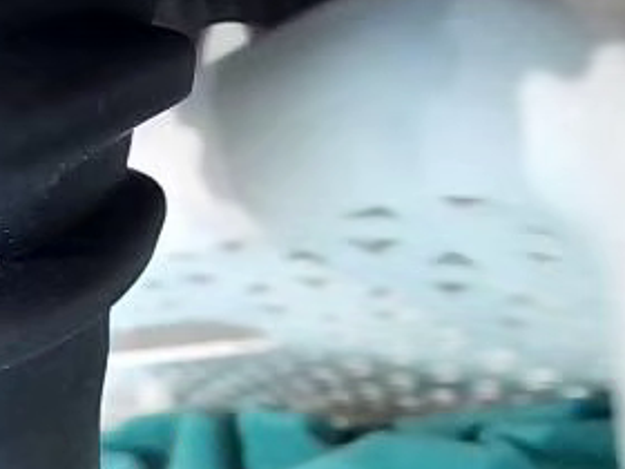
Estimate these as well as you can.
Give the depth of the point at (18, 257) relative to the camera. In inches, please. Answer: 2.5 in
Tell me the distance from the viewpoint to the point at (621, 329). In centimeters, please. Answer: 10.2 cm
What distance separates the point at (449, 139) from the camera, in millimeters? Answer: 108 mm
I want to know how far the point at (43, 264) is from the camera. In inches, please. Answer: 2.5 in
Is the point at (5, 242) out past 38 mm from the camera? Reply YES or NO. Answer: YES
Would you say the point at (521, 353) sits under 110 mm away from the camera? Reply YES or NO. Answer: NO
